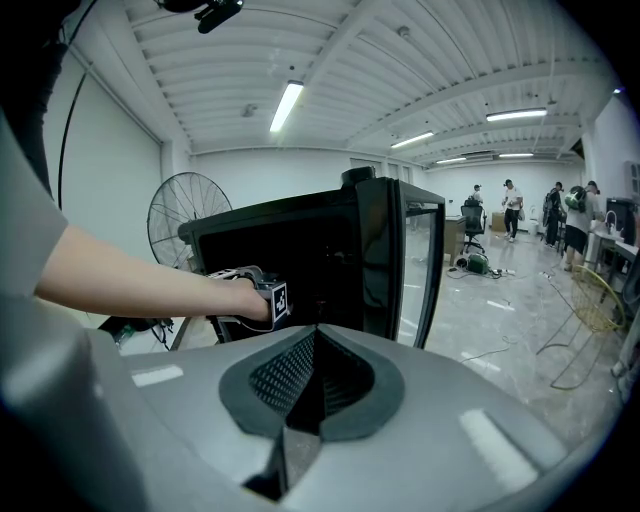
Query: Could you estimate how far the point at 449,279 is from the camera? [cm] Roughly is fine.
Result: ~183 cm.
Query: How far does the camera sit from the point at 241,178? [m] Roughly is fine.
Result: ~3.14 m.
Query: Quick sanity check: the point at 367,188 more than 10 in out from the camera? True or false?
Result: False.
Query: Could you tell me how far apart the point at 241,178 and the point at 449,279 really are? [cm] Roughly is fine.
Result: ~453 cm.
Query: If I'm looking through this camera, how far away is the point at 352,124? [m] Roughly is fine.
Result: ~2.95 m.
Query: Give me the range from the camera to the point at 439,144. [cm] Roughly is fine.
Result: ~345 cm.
